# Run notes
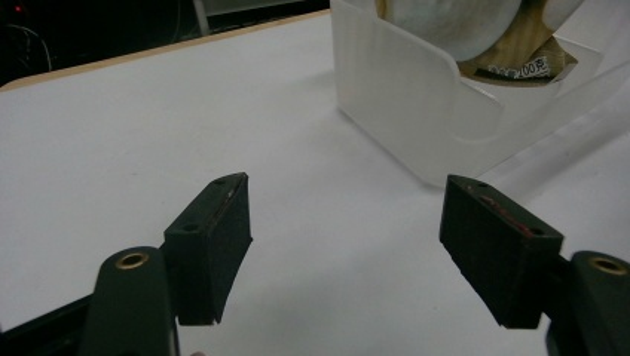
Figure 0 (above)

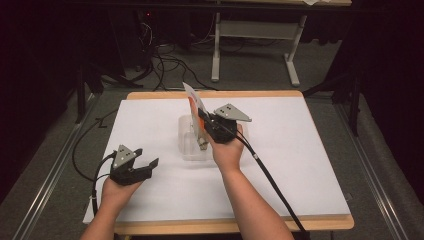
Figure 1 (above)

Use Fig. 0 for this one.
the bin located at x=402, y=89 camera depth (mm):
194
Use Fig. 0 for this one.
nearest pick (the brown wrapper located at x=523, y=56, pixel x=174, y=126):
brown wrapper located at x=523, y=56
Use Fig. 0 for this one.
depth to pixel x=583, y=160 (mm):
235
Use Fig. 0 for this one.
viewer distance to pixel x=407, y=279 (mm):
174
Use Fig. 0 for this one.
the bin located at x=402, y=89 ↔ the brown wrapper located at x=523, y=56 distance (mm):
77
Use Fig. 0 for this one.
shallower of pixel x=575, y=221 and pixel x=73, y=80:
pixel x=575, y=221
